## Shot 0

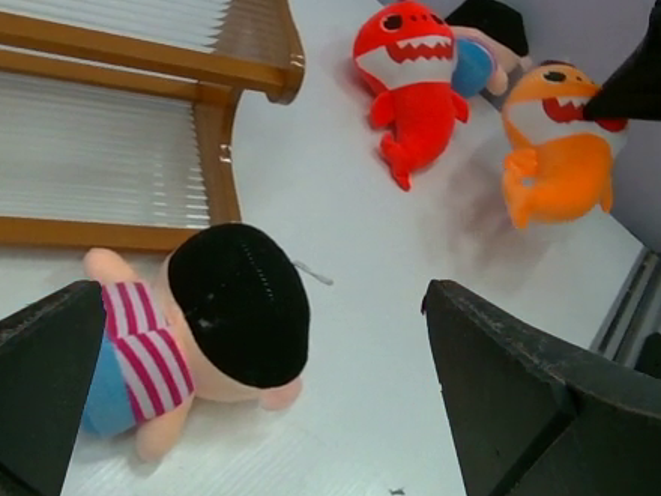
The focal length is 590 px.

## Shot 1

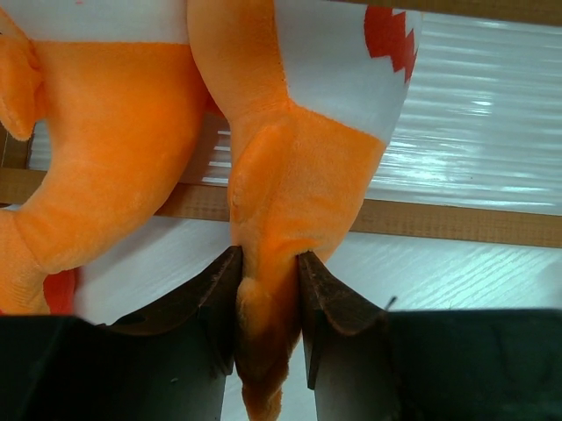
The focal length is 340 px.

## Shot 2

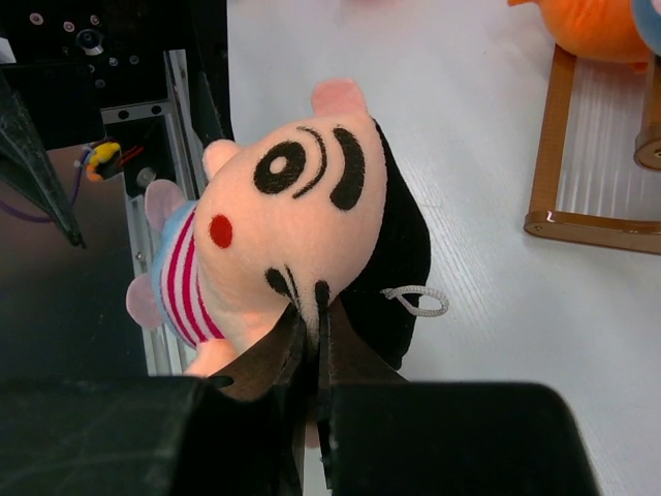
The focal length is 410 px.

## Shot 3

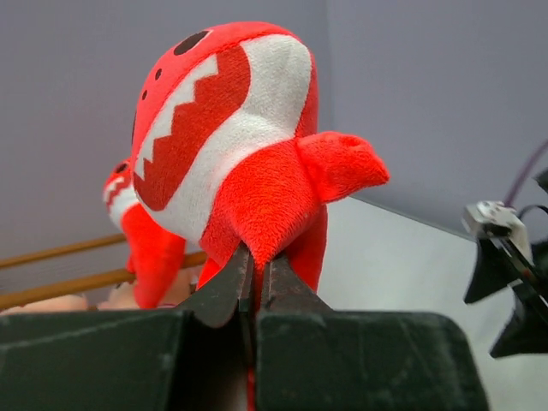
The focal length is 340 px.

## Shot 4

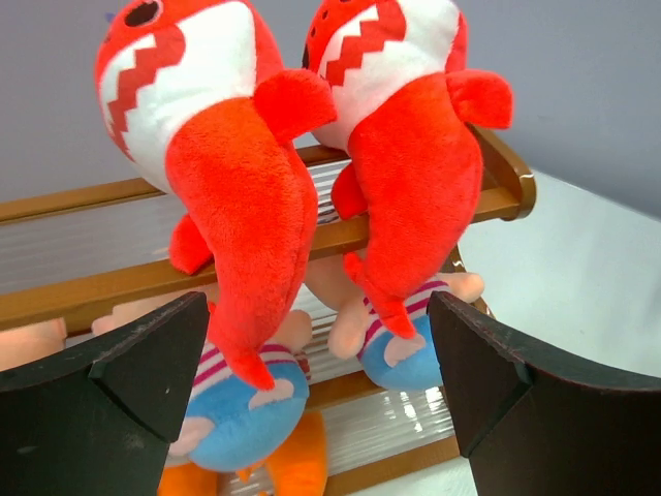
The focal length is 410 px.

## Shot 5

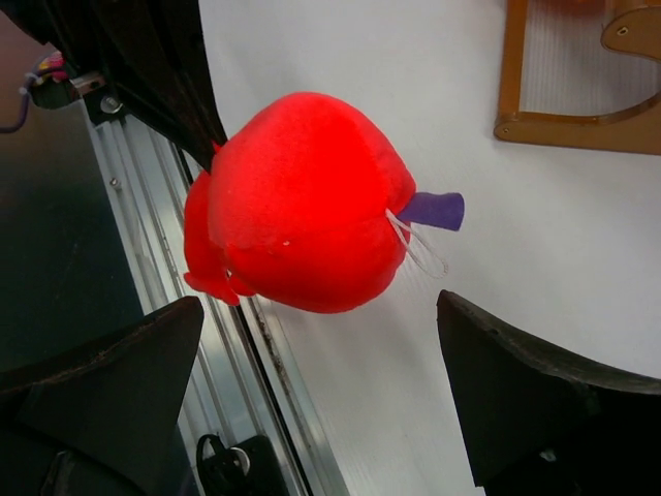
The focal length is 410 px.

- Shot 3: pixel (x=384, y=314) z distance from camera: 3 cm.
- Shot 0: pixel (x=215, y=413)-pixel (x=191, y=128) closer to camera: Pixel (x=215, y=413).
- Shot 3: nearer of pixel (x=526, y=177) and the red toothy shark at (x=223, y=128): The red toothy shark at (x=223, y=128).
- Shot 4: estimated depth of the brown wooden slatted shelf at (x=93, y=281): 23 cm.
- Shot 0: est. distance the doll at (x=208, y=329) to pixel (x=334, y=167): 29 cm.
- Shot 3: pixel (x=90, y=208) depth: 58 cm.
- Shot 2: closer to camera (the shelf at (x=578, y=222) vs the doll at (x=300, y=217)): The doll.
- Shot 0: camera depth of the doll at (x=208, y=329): 34 cm.
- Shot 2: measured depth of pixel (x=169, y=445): 3 cm.
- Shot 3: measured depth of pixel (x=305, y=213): 13 cm.
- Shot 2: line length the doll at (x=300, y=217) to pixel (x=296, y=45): 47 cm.
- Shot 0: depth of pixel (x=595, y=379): 8 cm.
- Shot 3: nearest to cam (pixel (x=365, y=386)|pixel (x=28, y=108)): Pixel (x=365, y=386).
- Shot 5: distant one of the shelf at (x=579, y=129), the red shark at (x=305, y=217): The shelf.
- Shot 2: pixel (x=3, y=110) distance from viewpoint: 18 cm.
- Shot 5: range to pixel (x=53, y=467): 7 cm.
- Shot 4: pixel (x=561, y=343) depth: 51 cm.
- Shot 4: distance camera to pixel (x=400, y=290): 22 cm.
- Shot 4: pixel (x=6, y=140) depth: 39 cm.
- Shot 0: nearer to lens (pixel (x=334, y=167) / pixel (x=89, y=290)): Pixel (x=89, y=290).
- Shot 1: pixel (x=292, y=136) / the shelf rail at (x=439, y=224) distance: 12 cm.
